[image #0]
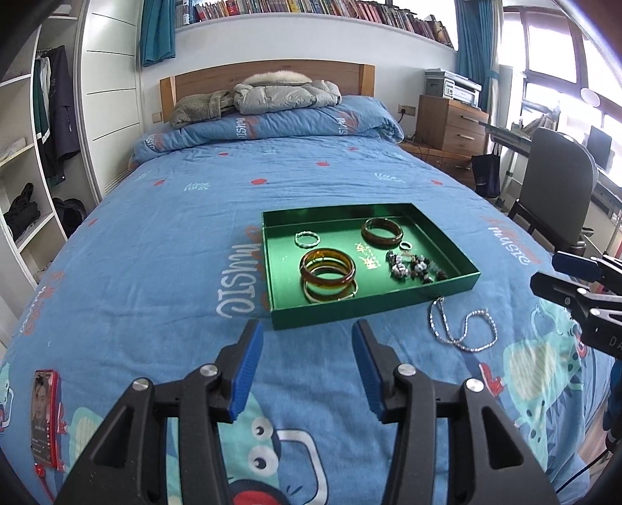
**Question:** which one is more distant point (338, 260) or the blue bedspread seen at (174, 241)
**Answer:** The blue bedspread seen at (174, 241) is further away.

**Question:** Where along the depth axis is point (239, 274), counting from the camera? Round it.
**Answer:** About 33cm.

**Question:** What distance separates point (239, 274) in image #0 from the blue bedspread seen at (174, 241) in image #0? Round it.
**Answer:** I'd say 18cm.

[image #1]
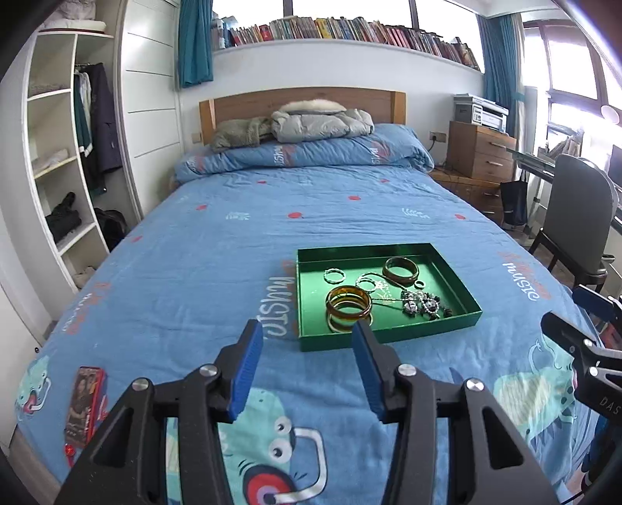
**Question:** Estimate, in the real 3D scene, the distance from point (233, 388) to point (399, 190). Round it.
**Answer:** Best guess: 100cm.

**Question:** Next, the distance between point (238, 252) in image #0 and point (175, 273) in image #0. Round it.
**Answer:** ~11cm

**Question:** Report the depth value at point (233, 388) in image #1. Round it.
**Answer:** It's roughly 8cm from the lens.

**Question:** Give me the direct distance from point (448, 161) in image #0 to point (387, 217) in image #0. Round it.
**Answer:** 156cm

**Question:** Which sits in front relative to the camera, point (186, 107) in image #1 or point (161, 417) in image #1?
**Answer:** Pretty sure it's point (161, 417) in image #1.

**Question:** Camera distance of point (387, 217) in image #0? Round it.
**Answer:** Roughly 45cm from the viewpoint.

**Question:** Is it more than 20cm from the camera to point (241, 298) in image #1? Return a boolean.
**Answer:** true

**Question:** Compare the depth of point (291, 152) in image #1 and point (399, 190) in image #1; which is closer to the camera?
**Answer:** Point (399, 190) in image #1 sits closer.

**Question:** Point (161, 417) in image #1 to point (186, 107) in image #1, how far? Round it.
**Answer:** ~213cm

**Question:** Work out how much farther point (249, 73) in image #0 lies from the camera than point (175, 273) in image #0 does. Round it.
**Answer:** Just about 90cm.

